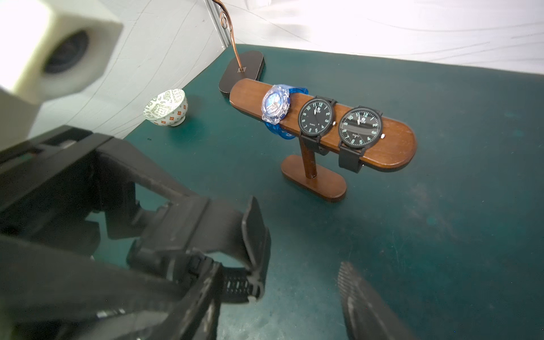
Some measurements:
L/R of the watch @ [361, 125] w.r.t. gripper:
right
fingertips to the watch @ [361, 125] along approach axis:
12.0 cm
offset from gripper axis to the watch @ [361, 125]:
7.9 cm to the right, then 3.7 cm up
